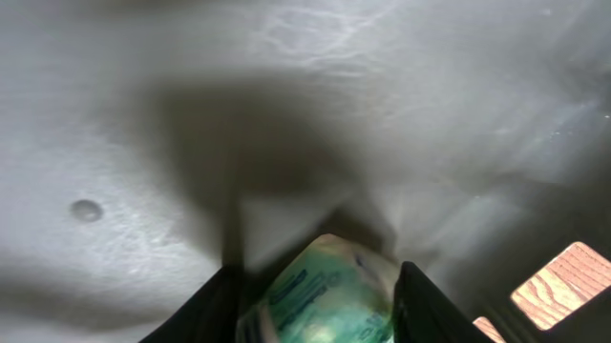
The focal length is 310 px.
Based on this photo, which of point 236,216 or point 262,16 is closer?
point 262,16

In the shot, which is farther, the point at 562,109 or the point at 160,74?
the point at 562,109

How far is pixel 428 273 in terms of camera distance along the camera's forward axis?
0.111 m

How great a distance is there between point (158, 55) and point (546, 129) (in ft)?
0.342

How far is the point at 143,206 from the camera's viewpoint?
0.258ft

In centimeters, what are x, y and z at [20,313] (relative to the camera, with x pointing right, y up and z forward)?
(-8.3, -4.1, 8.9)

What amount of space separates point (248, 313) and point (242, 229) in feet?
0.082

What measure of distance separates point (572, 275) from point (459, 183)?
0.039 meters

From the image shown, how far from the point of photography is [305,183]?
0.084 metres

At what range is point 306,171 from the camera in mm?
82

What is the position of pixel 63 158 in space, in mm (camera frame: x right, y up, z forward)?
(-55, 3, 69)

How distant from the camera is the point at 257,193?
83mm

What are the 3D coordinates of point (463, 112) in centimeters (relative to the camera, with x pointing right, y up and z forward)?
(4.2, 1.6, 8.2)

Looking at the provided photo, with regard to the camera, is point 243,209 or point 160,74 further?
point 243,209

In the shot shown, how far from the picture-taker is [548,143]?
3.60 inches

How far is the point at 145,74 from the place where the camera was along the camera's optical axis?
64 millimetres

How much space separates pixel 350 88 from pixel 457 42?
1.08 inches

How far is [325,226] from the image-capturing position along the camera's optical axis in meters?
0.093

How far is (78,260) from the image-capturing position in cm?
8.3

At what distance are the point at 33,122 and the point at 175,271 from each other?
2.02 inches

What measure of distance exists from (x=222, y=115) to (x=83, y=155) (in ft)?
0.108
